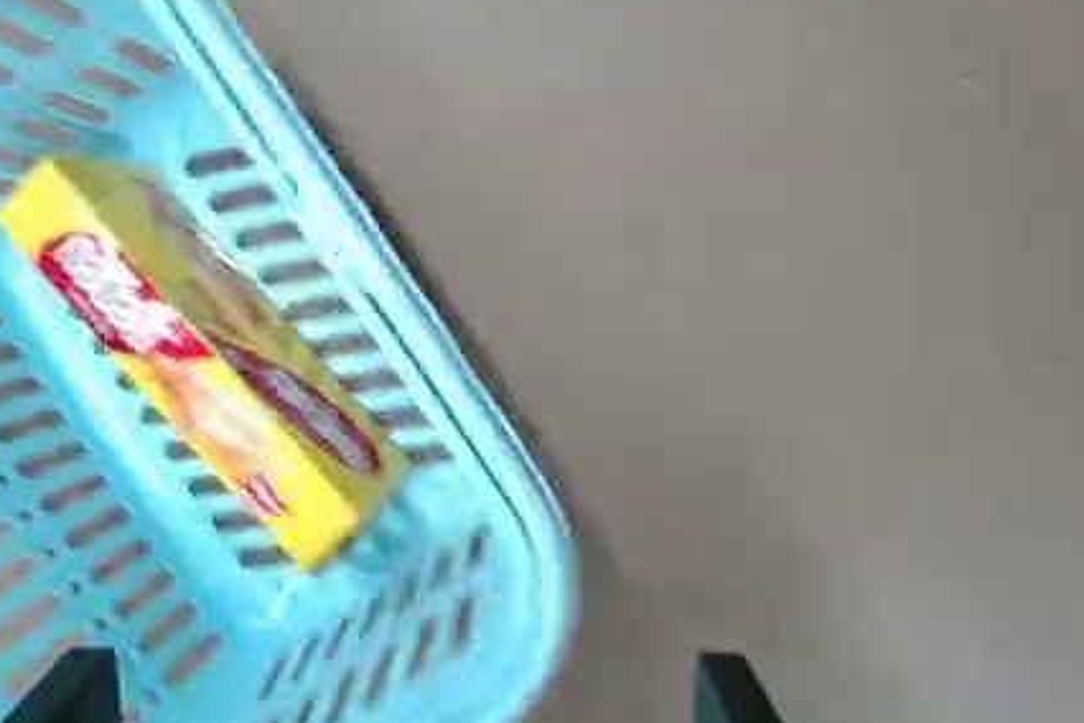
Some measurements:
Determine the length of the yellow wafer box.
7.8 in.
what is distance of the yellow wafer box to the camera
15.9 in.
